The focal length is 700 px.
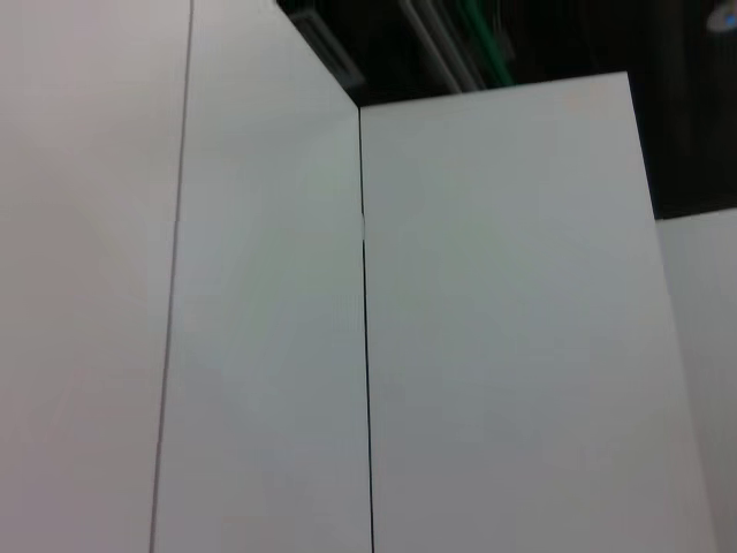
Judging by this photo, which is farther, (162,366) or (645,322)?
(645,322)

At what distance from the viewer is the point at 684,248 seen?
1436mm

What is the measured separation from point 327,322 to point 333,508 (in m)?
0.208

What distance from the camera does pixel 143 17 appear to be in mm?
590

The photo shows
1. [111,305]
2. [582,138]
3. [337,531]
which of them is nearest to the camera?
[111,305]

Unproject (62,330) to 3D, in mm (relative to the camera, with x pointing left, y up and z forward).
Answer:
(193, -32, 458)

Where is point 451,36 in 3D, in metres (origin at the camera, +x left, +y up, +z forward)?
(-0.366, 0.983, 2.836)

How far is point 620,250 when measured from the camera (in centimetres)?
89.0

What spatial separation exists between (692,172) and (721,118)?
1.600ft

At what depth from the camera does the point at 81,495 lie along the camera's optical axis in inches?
17.78

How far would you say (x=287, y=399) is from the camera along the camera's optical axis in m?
0.712

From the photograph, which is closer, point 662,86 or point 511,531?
point 511,531

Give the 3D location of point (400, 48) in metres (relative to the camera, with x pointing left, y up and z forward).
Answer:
(-0.170, 1.000, 3.040)

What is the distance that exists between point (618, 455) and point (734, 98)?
135.05 inches

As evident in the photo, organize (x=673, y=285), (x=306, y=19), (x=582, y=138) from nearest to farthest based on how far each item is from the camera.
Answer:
(x=582, y=138) < (x=673, y=285) < (x=306, y=19)

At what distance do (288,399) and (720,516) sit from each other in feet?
3.094

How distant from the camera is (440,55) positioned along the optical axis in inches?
113.70

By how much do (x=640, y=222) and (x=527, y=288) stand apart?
165mm

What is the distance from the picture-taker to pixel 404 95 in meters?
3.309

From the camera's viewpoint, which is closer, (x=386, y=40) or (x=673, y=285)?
(x=673, y=285)

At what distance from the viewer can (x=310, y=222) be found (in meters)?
0.825

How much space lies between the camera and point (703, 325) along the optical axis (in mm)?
1369

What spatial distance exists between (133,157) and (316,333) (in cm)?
31.6
